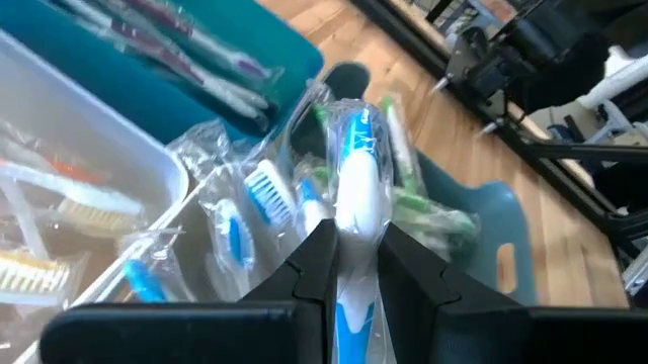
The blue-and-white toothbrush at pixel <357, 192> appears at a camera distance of 95 mm.
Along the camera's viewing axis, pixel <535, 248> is 419 mm out.
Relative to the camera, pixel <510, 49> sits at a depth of 462 mm.
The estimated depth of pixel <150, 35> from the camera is 205 mm.
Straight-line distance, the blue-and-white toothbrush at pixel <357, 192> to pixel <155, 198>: 114 mm.
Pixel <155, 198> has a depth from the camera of 160 mm.
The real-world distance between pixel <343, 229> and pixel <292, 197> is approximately 61 mm.
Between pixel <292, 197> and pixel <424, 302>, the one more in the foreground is pixel <424, 302>.
